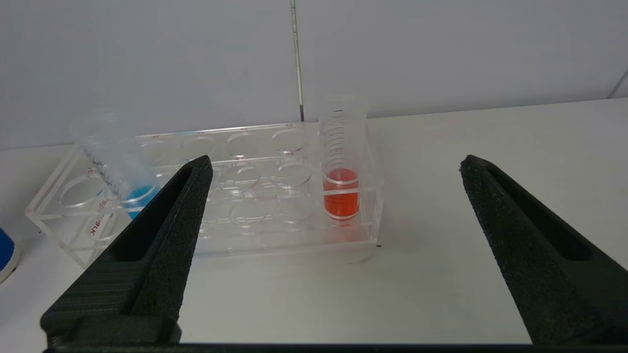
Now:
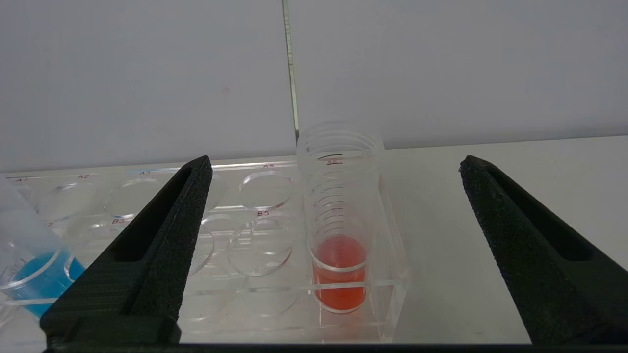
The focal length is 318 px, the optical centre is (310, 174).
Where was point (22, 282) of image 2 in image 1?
[137, 200]
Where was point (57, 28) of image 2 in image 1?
[114, 25]
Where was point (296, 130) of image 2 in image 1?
[300, 105]
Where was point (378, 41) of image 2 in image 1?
[364, 32]
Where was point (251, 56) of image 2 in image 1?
[266, 45]
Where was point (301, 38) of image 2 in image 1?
[305, 31]
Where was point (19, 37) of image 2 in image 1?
[84, 34]
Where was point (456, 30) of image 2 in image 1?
[423, 23]
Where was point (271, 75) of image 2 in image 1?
[280, 60]
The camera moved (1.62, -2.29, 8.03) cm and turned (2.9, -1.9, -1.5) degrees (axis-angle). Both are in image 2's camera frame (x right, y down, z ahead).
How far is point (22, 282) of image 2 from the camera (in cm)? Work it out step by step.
Same point in image 1: (137, 200)
Lens distortion: small
Without the rotation = (137, 200) rotated by (-2.9, 1.9, 1.5) degrees = (149, 211)
Disparity in x = 149 - 22 = 127 px
Pixels from centre = 149 - 310 = -161 px
Depth = (focal length · move right - pixels from centre · move ahead) / disparity = (318 · 1.62 - (-161) · 8.03) / 127 = (515.16 - (-1292.83)) / 127 = 1807.99 / 127 = 14.2 cm
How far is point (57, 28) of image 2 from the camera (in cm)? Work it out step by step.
Same point in image 1: (114, 25)
Lens distortion: small
Without the rotation = (114, 25) rotated by (-2.9, 1.9, 1.5) degrees = (136, 42)
Disparity in x = 136 - 57 = 79 px
Pixels from centre = 136 - 310 = -174 px
Depth = (focal length · move right - pixels from centre · move ahead) / disparity = (318 · 1.62 - (-174) · 8.03) / 79 = (515.16 - (-1397.22)) / 79 = 1912.38 / 79 = 24.2 cm
